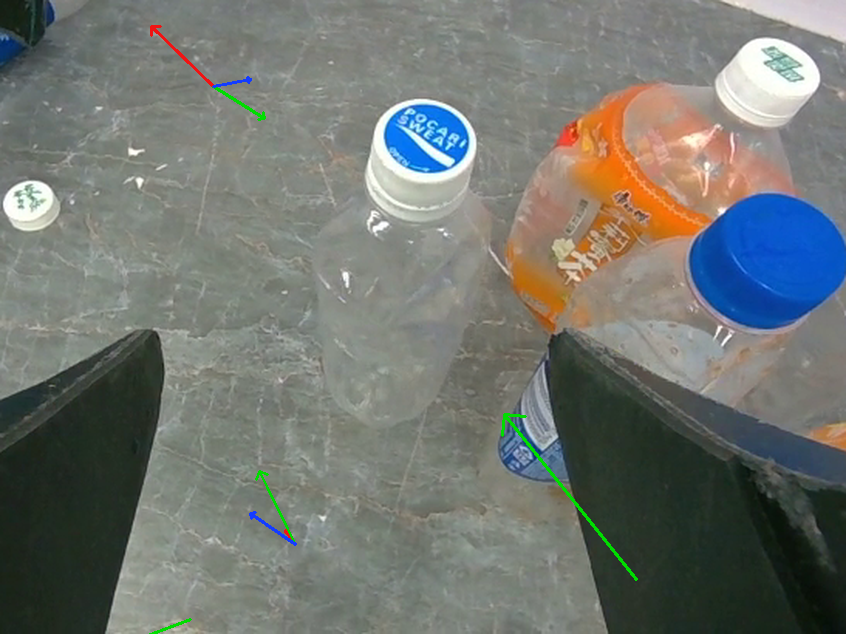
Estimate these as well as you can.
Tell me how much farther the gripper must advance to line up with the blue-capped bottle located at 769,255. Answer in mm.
~17mm

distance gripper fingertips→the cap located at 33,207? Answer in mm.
~319mm

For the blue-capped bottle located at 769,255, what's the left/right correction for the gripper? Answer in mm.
Right by 96mm

